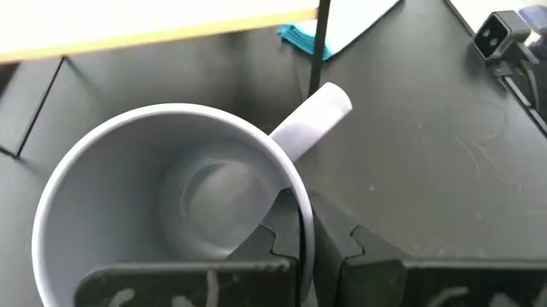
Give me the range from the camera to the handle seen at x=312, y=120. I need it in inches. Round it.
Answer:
5 inches.
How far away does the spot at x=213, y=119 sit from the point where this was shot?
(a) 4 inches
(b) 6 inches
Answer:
(a)
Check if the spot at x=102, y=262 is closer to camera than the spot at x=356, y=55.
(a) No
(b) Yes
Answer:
(b)
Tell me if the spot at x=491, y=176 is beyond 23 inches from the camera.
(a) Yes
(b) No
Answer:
(b)
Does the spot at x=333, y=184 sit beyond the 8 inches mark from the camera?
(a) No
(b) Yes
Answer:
(b)
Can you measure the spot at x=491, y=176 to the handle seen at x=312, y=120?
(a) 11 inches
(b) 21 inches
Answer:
(a)
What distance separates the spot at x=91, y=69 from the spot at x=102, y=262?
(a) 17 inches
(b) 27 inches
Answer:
(a)
